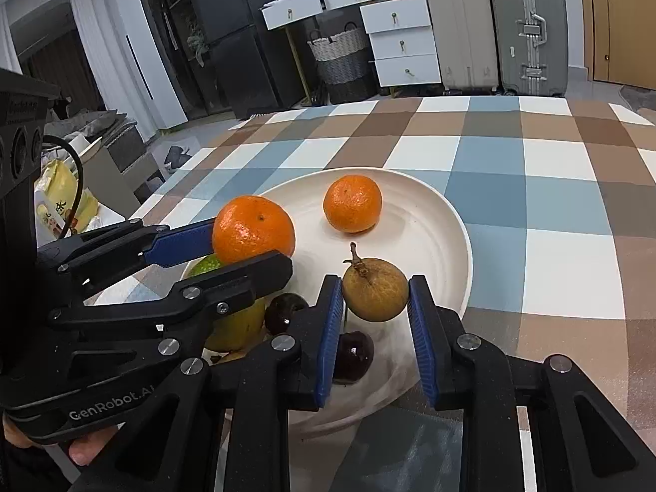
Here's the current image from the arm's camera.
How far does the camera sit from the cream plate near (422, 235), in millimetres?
Approximately 199 millimetres
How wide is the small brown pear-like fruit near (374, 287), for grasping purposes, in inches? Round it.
Approximately 1 inch
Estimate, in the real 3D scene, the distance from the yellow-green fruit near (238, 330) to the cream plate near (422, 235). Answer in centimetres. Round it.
Approximately 13 centimetres
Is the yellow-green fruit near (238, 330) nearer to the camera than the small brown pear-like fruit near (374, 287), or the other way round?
The small brown pear-like fruit
